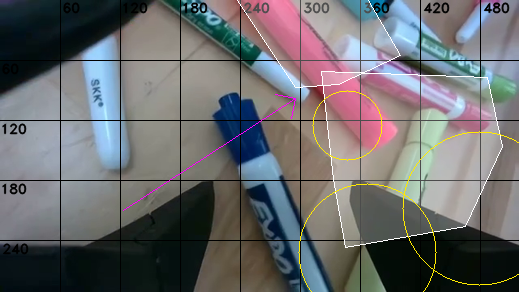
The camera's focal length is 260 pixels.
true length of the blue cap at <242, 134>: 2.7 cm
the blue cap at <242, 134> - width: 1.6 cm
